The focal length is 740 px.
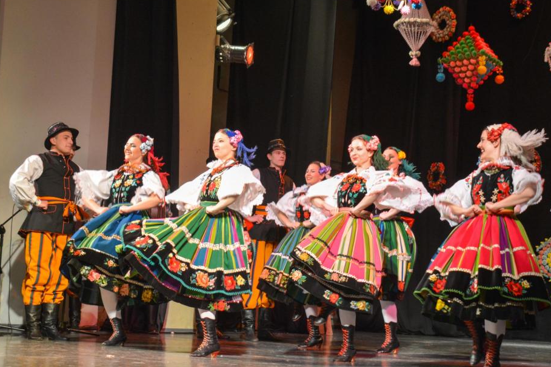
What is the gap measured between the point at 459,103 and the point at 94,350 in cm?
473

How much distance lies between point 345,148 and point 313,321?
3.42 meters

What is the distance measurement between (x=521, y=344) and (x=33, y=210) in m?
4.36

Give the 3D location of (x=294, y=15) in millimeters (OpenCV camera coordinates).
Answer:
(189, -1636, 7223)

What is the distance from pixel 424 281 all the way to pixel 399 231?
1093 millimetres

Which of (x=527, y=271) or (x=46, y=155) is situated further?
(x=46, y=155)

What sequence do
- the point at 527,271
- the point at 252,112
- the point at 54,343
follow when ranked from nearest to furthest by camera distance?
the point at 527,271
the point at 54,343
the point at 252,112

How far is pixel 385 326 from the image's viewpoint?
17.1ft

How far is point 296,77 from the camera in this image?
23.2ft

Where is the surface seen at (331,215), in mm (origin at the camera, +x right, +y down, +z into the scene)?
(369, 211, 4918)

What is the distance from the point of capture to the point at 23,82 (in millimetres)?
6031

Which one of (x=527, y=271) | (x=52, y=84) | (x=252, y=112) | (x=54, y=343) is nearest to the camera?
(x=527, y=271)

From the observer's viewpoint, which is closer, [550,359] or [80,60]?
[550,359]

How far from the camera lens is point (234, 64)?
25.4 ft

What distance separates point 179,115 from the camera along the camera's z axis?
6344 mm

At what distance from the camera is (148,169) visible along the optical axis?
516cm

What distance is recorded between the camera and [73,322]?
6.05m

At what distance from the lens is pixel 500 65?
7.22m

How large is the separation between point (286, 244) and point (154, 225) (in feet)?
4.76

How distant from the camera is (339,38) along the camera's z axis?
8865mm

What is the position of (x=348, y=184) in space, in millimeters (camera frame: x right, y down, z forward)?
(467, 6, 4723)

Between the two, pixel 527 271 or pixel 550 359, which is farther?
pixel 550 359

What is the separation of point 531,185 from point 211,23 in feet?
11.9
